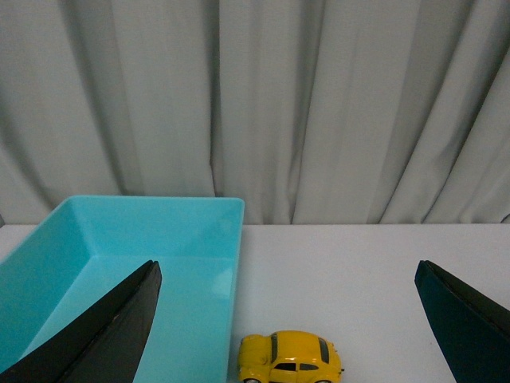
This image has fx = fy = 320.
Find the displacement vector from the gripper fingertips to the toy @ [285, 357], in cm, with components along the camera axes, x right, y up, z backward.
(2.0, -12.7, -19.1)
